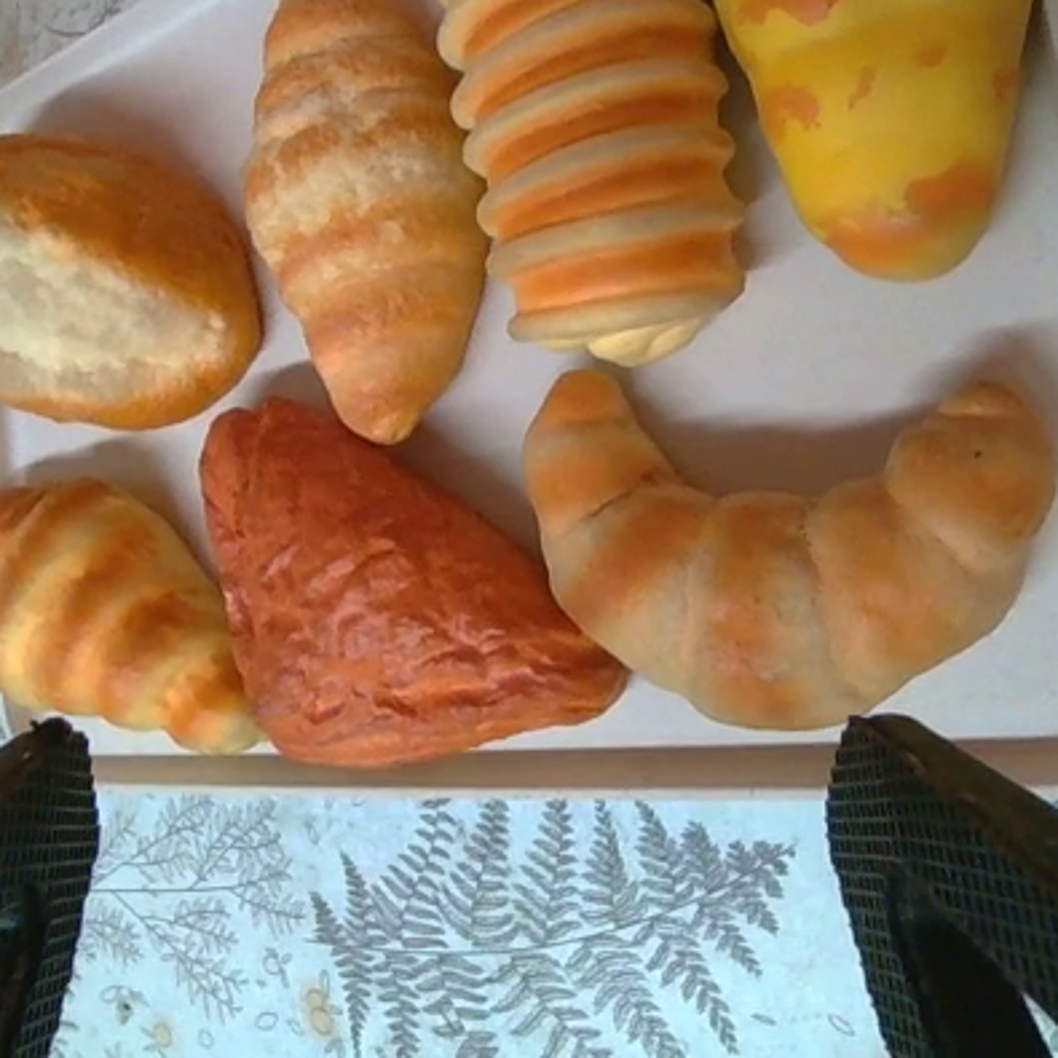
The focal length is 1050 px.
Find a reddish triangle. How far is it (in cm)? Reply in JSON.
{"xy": [387, 590], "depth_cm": 25.7}
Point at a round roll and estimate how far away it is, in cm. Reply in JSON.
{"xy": [92, 282], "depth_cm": 31.3}
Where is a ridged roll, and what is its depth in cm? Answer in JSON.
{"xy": [587, 121], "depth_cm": 23.2}
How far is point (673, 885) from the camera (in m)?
0.259
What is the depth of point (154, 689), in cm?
32.0
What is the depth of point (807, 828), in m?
0.242
